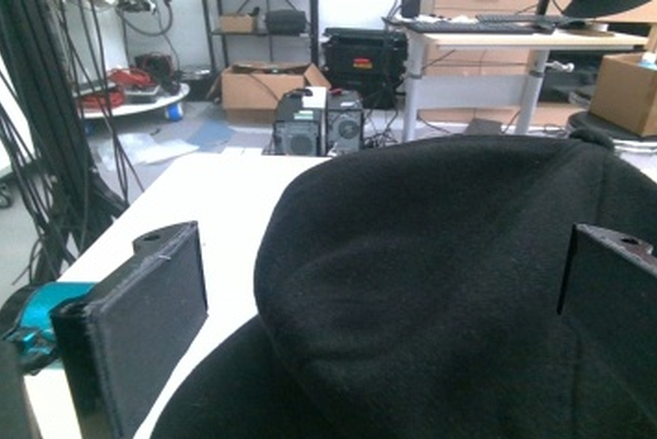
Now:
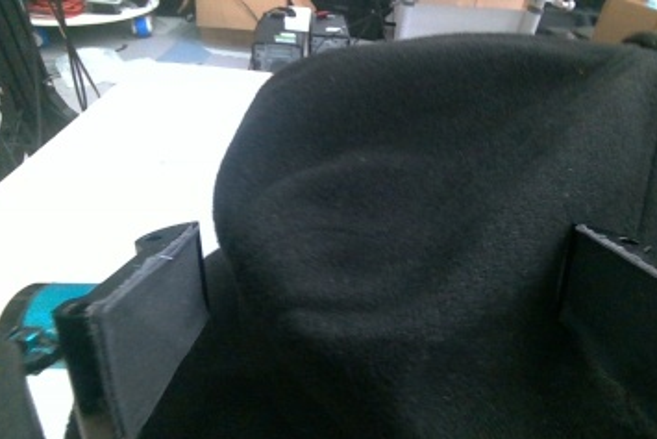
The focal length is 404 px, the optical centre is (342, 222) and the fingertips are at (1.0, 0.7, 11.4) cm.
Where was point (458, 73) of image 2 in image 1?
[438, 171]
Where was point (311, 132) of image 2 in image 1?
[326, 225]
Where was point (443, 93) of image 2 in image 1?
[427, 187]
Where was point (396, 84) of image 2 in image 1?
[390, 183]
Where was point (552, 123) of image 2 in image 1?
[515, 204]
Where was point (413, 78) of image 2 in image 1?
[402, 178]
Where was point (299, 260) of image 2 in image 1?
[318, 325]
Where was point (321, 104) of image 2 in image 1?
[332, 204]
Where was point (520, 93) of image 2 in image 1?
[490, 182]
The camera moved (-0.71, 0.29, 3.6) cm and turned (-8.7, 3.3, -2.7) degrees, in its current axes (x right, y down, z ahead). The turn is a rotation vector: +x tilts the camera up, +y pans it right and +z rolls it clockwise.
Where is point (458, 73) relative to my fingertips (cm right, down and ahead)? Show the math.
Same point in image 1: (438, 171)
Lens distortion: small
With the camera's turn undone = (438, 171) rotated by (8.7, -3.3, 2.7) degrees = (420, 112)
Parallax in y = 112 - 73 = 39 px
Pixels from centre = 112 - 222 = -110 px
Depth = (focal length * move down - pixels from centre * move ahead) / parallax = (404 * 0.29 - (-110) * 3.6) / 39 = (117.16 - (-396)) / 39 = 513.16 / 39 = 13.2 cm
Right of the camera = (x - centre x) * depth / focal length = (458 - 342) * 13.2 / 404 = 3.8 cm
Down from the camera = (y - centre y) * depth / focal length = (73 - 222) * 13.2 / 404 = -4.9 cm
Offset = (right, down, depth) - fingertips = (3.8, -4.9, 13.2) - (1.0, 0.7, 11.4) = (2.8, -5.6, 1.8) cm
Between the fingers? no
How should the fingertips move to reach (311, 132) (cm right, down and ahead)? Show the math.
Same point in image 1: (326, 225)
Lens distortion: small
With the camera's turn undone = (326, 225) rotated by (8.7, -3.3, 2.7) degrees = (304, 162)
Parallax in y = 162 - 132 = 30 px
Pixels from centre = 162 - 222 = -60 px
Depth = (focal length * move down - pixels from centre * move ahead) / parallax = (404 * 0.29 - (-60) * 3.6) / 30 = (117.16 - (-216)) / 30 = 333.16 / 30 = 11.1 cm
Right of the camera = (x - centre x) * depth / focal length = (311 - 342) * 11.1 / 404 = -0.9 cm
Down from the camera = (y - centre y) * depth / focal length = (132 - 222) * 11.1 / 404 = -2.5 cm
Offset = (right, down, depth) - fingertips = (-0.9, -2.5, 11.1) - (1.0, 0.7, 11.4) = (-1.9, -3.2, -0.3) cm
Between the fingers? no
